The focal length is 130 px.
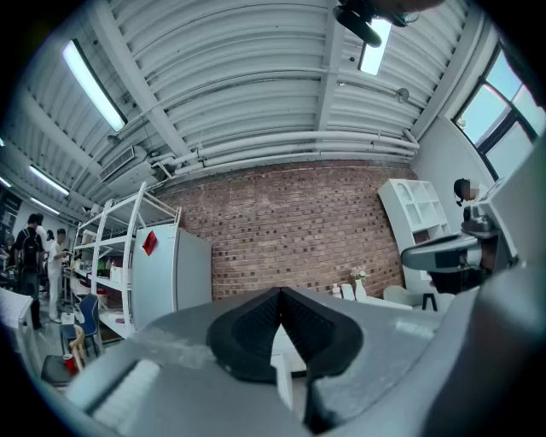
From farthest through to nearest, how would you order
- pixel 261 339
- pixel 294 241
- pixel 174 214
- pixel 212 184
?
pixel 212 184 > pixel 174 214 > pixel 294 241 > pixel 261 339

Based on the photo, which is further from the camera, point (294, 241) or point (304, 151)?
point (304, 151)

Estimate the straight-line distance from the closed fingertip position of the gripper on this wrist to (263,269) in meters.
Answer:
1.200

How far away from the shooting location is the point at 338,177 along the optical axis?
1.559 metres

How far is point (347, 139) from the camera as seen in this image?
1375 millimetres

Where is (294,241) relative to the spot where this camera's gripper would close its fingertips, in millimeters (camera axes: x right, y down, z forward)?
(186, 167, 1190)

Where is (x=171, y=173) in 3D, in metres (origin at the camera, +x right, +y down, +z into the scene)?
(-1.551, -0.701, 1.551)

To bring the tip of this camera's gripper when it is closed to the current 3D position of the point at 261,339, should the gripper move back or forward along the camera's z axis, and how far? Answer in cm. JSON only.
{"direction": "back", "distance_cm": 3.7}

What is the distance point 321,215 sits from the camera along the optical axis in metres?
1.383

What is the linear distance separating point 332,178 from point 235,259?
151.7 cm

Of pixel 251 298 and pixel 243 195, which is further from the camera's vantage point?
pixel 243 195

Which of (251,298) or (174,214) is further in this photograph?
(174,214)

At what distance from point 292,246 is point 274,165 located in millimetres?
1130

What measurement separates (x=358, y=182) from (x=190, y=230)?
2.264m

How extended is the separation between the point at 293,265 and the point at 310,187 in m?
0.948

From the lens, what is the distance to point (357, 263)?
116.2 centimetres

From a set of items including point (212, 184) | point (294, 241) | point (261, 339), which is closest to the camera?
point (261, 339)

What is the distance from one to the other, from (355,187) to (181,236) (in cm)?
193.6

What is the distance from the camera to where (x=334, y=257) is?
3.967ft

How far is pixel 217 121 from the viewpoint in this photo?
133.0 cm

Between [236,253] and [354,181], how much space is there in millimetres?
1711

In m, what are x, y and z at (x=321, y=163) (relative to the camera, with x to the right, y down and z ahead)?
(0.637, -0.804, 1.665)

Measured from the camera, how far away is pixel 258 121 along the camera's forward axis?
56.58 inches

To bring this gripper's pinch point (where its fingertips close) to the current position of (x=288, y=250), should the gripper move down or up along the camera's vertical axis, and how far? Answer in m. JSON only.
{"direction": "down", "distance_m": 0.249}

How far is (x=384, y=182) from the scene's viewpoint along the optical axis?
4.902 ft

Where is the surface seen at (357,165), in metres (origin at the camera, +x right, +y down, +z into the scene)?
(1.210, -0.820, 1.626)

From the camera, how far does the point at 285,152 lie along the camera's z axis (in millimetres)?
1508
